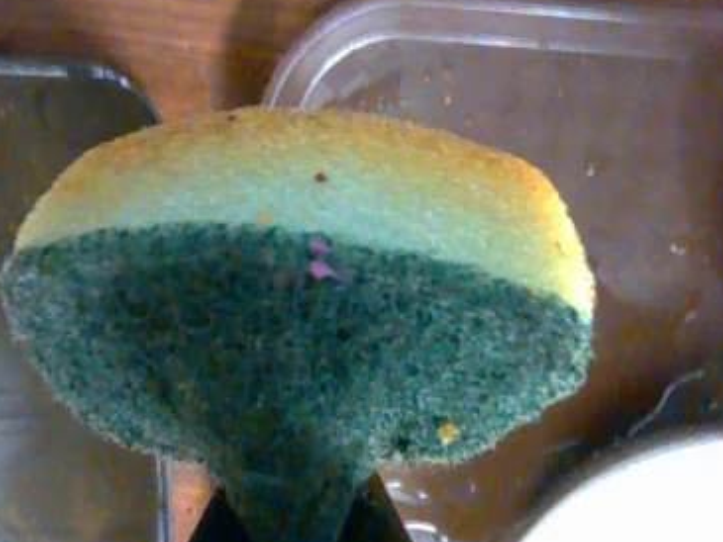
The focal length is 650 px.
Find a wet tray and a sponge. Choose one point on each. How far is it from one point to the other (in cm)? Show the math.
Wet tray: at (632, 95), depth ≈ 23.1 cm
Sponge: at (298, 291), depth ≈ 6.7 cm
Offset across the image ≈ 13.1 cm
Depth offset = 23.1 - 6.7 = 16.4 cm
Distance = sqrt(offset across the image^2 + depth offset^2) = sqrt(13.1^2 + 16.4^2) = 21.0 cm
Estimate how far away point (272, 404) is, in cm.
7.4
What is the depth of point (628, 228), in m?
0.25
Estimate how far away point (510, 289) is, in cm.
6.8
